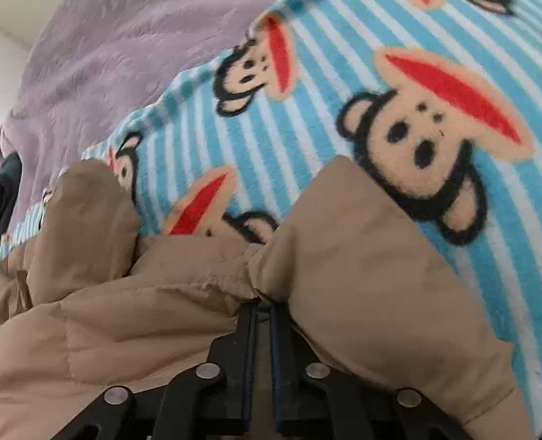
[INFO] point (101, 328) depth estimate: 0.108 m.
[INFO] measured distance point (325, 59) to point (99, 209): 0.153 m.
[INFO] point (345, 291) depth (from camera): 0.089 m.
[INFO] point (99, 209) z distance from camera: 0.153 m.
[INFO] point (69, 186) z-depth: 0.146 m.
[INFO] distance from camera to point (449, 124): 0.097 m.
